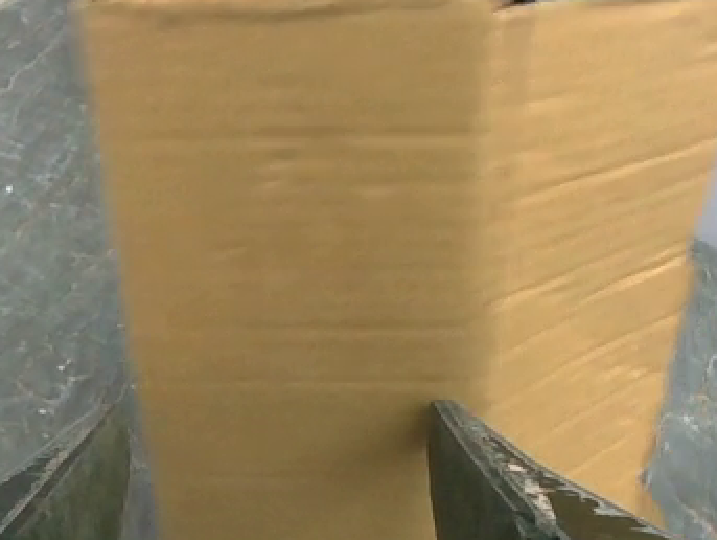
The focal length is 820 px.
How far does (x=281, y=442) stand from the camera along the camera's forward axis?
6.15 inches

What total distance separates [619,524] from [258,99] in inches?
3.07

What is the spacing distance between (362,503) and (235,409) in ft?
0.108

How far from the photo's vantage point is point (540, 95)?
0.133m

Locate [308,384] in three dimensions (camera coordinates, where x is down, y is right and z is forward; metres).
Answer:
(0.021, -0.010, 0.150)

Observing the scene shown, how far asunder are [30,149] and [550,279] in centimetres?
50.0

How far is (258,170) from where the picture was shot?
131mm

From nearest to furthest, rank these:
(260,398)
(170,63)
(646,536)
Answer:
(646,536), (170,63), (260,398)

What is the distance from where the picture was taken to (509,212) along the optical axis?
142 millimetres

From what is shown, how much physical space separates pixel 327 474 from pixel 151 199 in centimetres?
6.4

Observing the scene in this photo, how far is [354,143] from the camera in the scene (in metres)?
0.130

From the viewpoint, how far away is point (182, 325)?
0.145 meters

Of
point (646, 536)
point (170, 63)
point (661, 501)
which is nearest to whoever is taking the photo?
point (646, 536)

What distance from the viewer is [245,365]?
0.487ft

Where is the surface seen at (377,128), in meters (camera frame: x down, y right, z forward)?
(-0.022, 0.003, 0.128)

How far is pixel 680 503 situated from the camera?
20.79 inches

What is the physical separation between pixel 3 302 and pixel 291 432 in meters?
0.377

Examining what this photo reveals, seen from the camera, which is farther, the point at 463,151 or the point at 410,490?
the point at 410,490

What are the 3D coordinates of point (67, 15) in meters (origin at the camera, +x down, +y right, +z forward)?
(-0.218, -0.250, 0.689)

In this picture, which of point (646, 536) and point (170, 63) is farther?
point (170, 63)

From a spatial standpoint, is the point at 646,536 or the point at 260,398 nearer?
the point at 646,536

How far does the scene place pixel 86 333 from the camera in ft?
1.568

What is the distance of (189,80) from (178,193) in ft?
0.062
